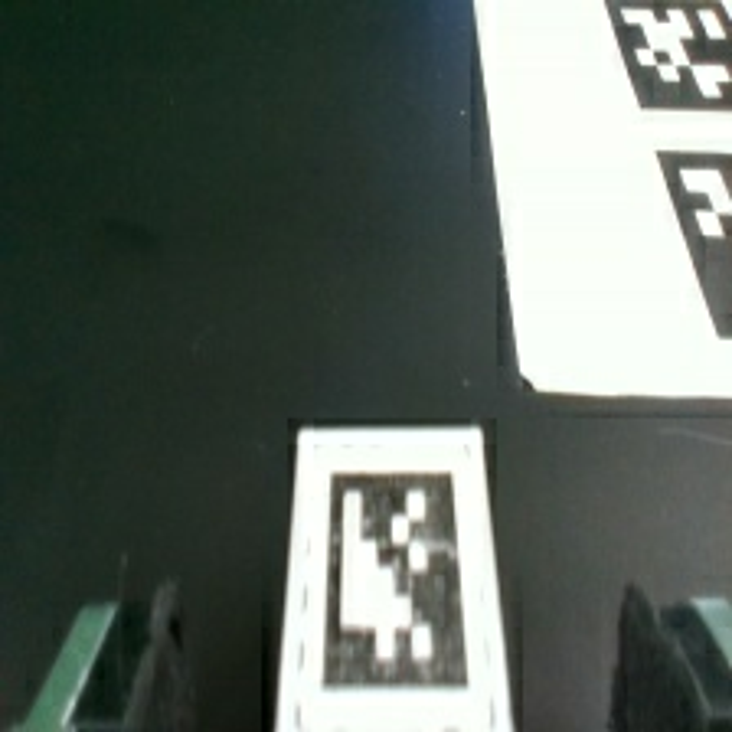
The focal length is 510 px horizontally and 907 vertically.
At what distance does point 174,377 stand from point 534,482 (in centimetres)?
8.9

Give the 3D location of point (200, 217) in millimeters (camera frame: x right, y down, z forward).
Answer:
(-52, -24, 157)

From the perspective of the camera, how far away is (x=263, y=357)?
5.26 inches

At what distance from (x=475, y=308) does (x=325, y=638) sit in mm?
82

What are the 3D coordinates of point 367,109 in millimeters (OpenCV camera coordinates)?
(-1, -49, 180)

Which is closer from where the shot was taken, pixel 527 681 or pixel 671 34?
pixel 527 681

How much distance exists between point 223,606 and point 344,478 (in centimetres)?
4.0

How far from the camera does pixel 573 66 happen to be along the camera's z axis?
0.188 metres

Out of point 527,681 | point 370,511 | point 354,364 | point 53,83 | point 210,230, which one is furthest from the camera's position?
point 53,83

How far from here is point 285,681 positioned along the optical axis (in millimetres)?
68

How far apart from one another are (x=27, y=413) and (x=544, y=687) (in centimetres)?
12.4

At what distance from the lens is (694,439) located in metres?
0.122

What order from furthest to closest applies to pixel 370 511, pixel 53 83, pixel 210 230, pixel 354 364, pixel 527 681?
pixel 53 83
pixel 210 230
pixel 354 364
pixel 527 681
pixel 370 511

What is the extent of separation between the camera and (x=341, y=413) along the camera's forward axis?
126 mm

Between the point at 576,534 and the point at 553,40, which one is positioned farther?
the point at 553,40

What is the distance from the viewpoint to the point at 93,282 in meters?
0.146

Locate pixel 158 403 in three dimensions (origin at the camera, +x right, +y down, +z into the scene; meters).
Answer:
(-0.052, 0.006, 0.128)

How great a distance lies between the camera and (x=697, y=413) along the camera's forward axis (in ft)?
0.409

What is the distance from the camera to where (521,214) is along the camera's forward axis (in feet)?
0.510

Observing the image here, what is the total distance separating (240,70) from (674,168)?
0.149 metres

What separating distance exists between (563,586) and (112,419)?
4.16 inches

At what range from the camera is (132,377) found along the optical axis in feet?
0.430

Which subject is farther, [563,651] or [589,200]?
[589,200]
